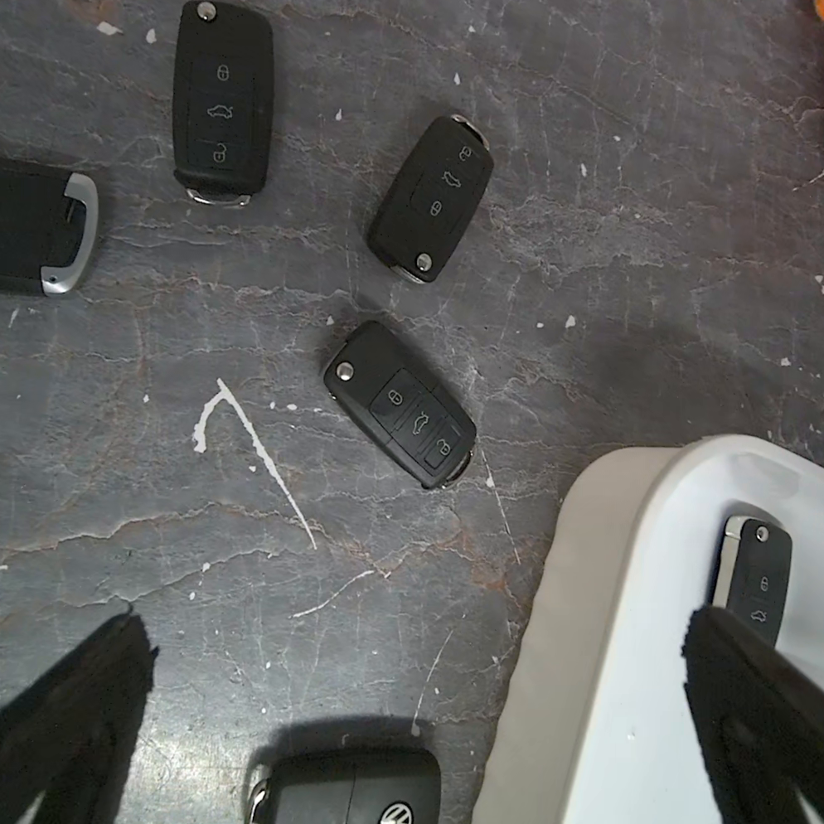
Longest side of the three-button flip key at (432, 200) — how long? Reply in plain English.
It measures roughly 68mm.
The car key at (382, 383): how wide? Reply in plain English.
Looks like 33mm.
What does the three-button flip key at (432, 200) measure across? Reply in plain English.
I'd say 34mm.
